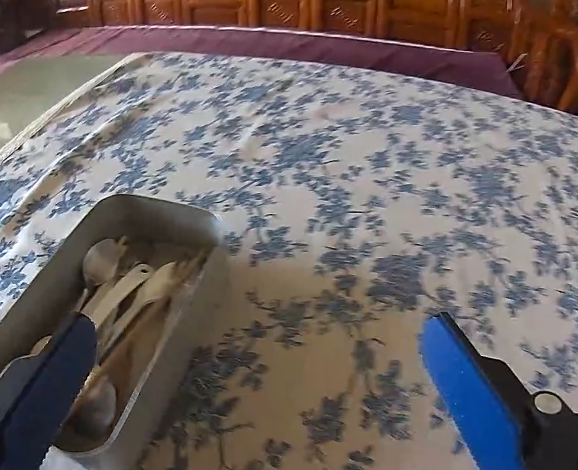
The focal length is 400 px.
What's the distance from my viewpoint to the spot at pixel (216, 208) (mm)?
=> ~400 millimetres.
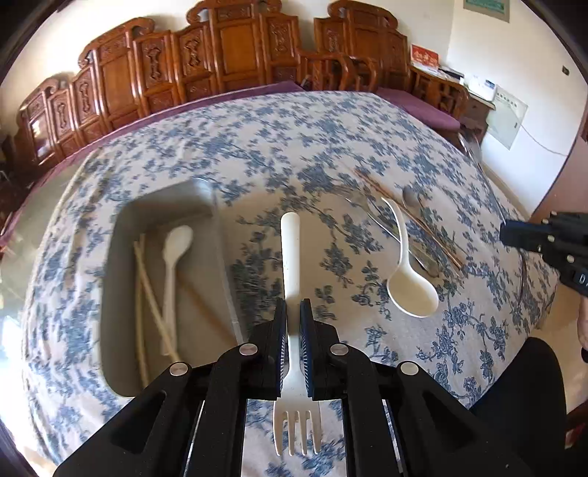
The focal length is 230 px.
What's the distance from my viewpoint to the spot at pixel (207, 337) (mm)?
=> ~182 millimetres.
